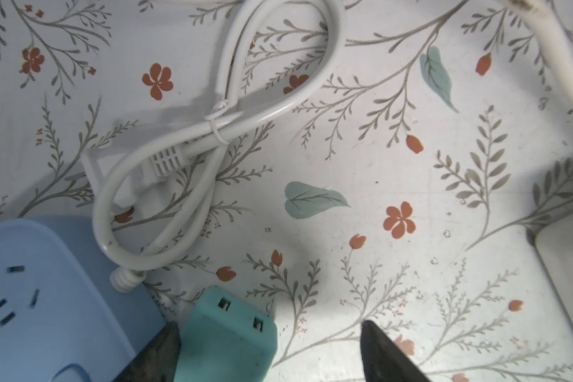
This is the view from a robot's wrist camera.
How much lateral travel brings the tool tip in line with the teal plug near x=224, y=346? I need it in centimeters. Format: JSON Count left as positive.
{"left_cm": 1.8}
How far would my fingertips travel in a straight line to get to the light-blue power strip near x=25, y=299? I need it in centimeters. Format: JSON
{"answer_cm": 10.0}
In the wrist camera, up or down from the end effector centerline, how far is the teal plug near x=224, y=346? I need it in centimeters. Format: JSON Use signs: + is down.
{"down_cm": 0.6}
